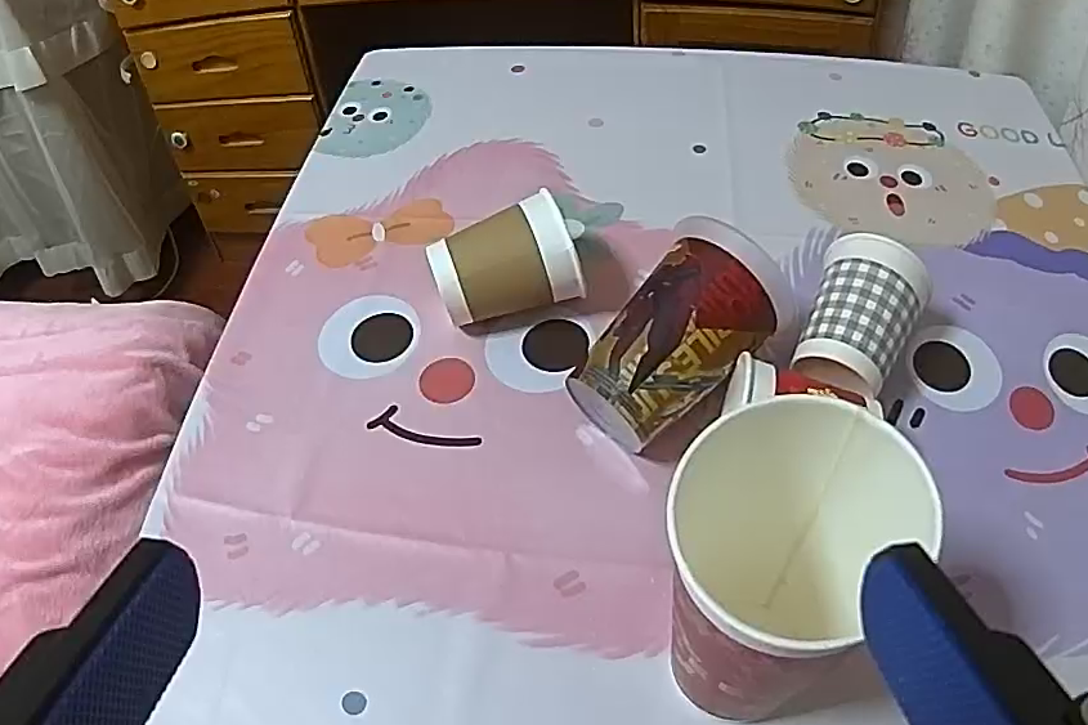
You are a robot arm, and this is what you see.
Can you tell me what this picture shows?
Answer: Several paper cups, most of them lying on their sides, sit on a table with a colourful cartoon-print cover, with two blue-and-black gripper fingers in the foreground.
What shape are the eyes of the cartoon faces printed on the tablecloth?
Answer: Round
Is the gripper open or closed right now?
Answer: Open
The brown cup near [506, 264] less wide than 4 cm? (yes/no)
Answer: No.
